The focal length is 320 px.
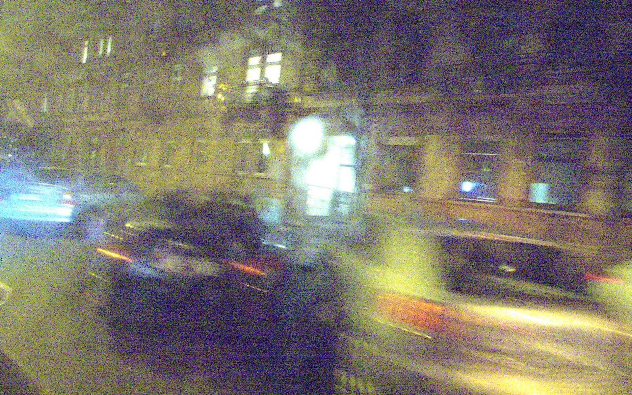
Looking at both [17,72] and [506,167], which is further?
[17,72]

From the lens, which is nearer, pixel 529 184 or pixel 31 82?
pixel 529 184

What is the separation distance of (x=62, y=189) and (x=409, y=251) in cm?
730

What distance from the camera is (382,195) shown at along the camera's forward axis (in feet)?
38.2

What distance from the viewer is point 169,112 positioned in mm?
16964

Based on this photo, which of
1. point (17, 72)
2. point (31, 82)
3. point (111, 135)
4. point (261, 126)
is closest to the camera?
point (261, 126)

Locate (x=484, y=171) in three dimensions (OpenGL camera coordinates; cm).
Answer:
(761, 153, -1478)

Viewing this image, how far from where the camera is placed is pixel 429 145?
35.4 feet

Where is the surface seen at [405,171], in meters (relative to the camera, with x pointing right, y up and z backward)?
(3.95, 1.48, -14.55)

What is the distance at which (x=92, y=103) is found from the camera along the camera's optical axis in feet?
77.3

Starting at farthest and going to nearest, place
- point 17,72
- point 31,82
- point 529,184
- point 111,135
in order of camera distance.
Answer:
1. point 17,72
2. point 31,82
3. point 111,135
4. point 529,184

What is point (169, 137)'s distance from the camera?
754 inches

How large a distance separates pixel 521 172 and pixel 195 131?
1518 cm

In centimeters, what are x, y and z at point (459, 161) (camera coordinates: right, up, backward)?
(456, 139, -1040)

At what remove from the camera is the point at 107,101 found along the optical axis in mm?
22192

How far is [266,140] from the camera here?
14.9 metres

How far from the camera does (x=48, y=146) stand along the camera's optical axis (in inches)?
1071

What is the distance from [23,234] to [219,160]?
987 cm

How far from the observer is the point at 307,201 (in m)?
14.2

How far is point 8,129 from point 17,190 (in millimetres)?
24909

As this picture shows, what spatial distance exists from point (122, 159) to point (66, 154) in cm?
744

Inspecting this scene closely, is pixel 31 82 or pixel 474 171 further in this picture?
pixel 31 82

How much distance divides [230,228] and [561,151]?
484 inches
